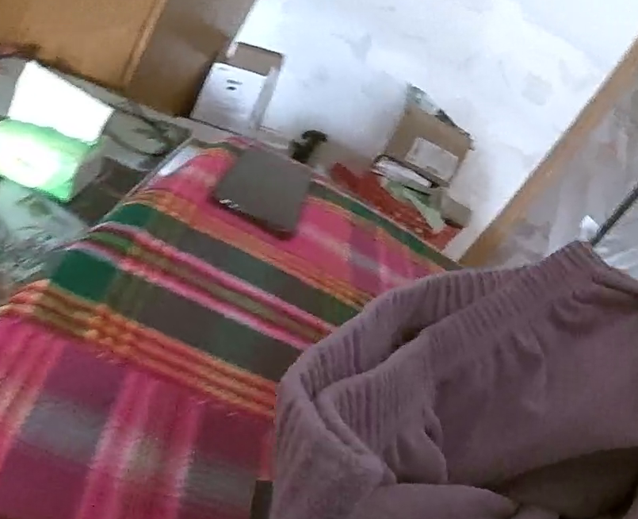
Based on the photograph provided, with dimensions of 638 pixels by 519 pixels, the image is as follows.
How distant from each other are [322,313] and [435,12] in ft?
3.976

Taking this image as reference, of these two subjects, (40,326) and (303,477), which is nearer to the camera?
(303,477)

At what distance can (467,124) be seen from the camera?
1.357m

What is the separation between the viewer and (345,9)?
1.284 metres

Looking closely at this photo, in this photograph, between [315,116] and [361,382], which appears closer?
[361,382]

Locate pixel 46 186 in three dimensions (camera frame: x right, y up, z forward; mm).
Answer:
(-304, 97, 488)

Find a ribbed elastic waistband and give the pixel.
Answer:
(488,314)

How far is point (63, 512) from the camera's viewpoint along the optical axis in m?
0.153

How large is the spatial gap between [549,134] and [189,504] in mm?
1436

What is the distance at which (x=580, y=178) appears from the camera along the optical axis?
1.600 meters

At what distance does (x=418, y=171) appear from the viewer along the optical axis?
129.1 centimetres

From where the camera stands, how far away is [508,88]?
4.221ft

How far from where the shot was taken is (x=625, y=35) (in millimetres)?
1122

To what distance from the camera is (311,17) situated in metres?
1.310

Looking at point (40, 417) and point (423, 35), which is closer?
point (40, 417)

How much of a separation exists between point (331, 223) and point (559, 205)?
1483mm

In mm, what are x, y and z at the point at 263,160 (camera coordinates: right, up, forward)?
(-57, 106, 509)

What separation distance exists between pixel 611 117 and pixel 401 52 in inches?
32.22
